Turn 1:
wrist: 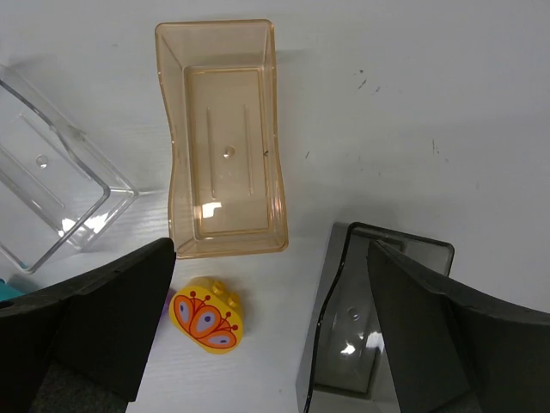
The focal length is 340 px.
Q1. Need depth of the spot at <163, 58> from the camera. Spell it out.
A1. two hundred twenty-nine millimetres

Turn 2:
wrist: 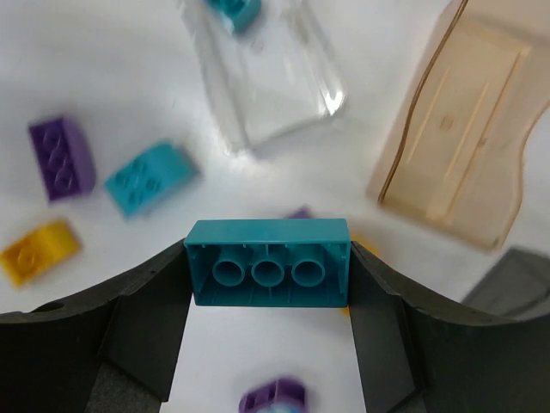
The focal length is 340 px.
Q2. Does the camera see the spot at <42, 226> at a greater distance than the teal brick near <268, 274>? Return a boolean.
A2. true

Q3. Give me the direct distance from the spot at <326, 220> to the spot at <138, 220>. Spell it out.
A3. one hundred ninety-six millimetres

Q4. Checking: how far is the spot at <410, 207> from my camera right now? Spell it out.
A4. two hundred sixty-six millimetres

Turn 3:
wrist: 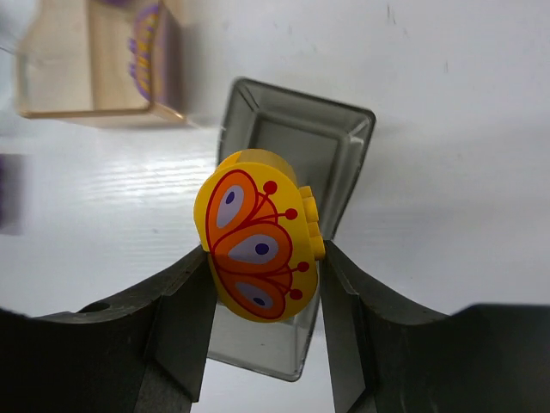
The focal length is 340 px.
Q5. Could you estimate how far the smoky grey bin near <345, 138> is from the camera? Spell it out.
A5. two hundred forty-two millimetres

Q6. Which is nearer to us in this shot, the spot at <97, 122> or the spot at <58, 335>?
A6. the spot at <58, 335>

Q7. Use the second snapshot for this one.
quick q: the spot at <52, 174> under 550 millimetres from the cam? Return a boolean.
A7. true

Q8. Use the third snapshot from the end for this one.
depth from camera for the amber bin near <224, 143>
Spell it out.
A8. two hundred ninety-two millimetres

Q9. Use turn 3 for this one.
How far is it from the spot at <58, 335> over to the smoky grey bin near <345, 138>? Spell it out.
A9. two hundred twenty-one millimetres

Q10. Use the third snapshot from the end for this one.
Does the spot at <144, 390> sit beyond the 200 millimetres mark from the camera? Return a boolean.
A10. true

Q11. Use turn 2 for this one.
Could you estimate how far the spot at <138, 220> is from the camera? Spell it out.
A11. two hundred seventy-nine millimetres

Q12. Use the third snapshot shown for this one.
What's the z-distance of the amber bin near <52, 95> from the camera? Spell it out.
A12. two hundred ten millimetres

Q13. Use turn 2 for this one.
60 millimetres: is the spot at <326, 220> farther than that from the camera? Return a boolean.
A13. true

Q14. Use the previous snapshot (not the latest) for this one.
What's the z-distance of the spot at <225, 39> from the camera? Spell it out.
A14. two hundred sixty-three millimetres

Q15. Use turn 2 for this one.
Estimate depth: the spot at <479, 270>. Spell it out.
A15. two hundred sixty-eight millimetres

